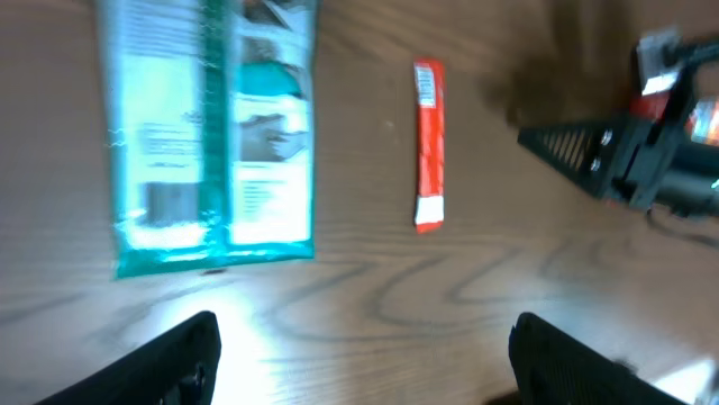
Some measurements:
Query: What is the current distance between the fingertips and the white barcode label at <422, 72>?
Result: About 28.4 centimetres.
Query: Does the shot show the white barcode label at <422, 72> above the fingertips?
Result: Yes.
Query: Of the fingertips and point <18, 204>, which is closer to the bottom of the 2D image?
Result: The fingertips.
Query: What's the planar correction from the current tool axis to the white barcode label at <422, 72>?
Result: Right 5.5 centimetres; up 3.3 centimetres.
